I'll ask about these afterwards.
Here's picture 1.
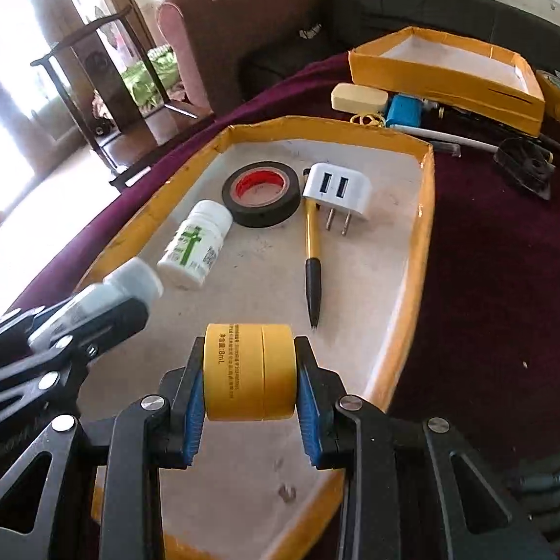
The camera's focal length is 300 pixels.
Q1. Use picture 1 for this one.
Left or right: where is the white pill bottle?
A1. left

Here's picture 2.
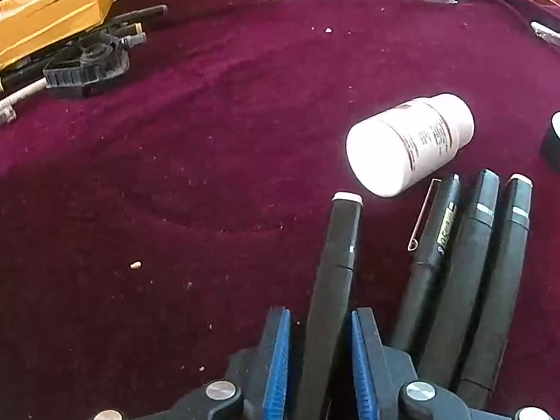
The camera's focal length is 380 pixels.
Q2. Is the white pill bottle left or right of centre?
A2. right

